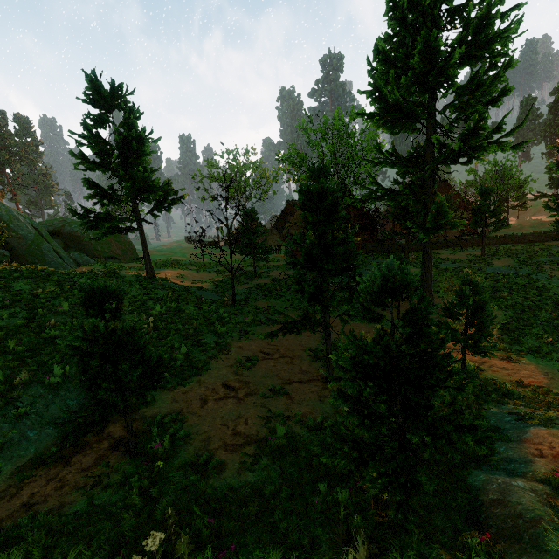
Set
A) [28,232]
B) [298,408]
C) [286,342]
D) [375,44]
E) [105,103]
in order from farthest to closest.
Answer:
[28,232]
[105,103]
[375,44]
[286,342]
[298,408]

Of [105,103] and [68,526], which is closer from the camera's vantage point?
[68,526]

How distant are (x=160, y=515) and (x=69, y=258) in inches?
1025

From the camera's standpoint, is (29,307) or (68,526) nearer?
(68,526)

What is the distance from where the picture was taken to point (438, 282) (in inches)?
802

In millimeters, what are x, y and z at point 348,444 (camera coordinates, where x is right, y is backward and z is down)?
(1009, -4113, 2423)

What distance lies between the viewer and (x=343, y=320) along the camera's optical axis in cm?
838

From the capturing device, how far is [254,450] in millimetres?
5766

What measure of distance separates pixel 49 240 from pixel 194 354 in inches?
820

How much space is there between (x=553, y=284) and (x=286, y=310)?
676 inches

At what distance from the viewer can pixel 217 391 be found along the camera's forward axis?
827cm

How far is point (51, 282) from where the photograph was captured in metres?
13.7

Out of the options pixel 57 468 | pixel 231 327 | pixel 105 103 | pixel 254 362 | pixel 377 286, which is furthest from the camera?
pixel 105 103

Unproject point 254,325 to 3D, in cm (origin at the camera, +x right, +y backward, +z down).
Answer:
(-126, -1418, 233)

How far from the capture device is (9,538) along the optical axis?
155 inches

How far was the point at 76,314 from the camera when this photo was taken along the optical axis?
11109mm

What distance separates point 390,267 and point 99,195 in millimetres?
18687

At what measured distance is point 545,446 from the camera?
16.7 feet

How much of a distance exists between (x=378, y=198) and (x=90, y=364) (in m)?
15.5

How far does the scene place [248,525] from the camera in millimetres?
4059

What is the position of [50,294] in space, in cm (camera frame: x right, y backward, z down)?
(-1005, -1225, 67)

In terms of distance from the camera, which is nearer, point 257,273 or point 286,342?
point 286,342

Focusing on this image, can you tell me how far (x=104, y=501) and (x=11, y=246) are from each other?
24.2 meters
